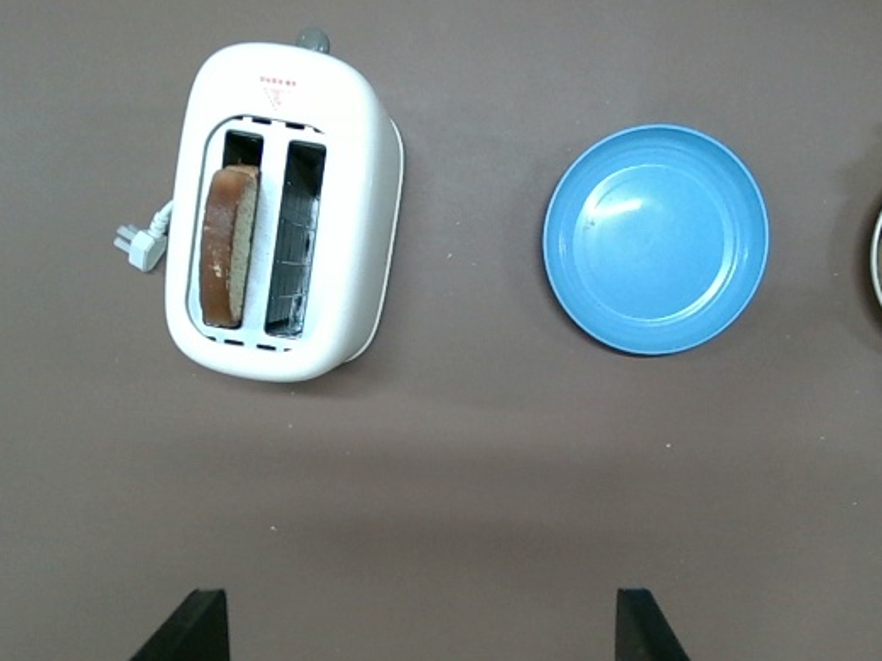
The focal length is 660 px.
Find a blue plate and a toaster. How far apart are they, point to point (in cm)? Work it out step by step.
Blue plate: at (655, 226), depth ≈ 58.8 cm
Toaster: at (284, 116), depth ≈ 42.5 cm
Gap across the image ≈ 29.0 cm
Depth gap = 58.8 - 42.5 = 16.3 cm
Straight-line distance = √(gap across the image² + depth gap²) = √(29.0² + 16.3²) = 33.3 cm
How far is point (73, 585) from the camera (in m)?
0.631
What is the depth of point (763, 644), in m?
0.646
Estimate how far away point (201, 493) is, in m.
0.622
